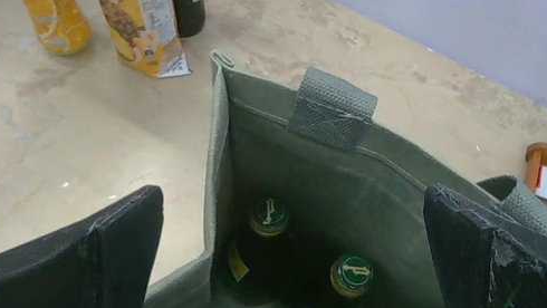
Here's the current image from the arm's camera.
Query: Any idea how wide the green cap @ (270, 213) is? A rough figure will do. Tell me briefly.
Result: The real width of the green cap @ (270, 213) is roughly 27 mm.
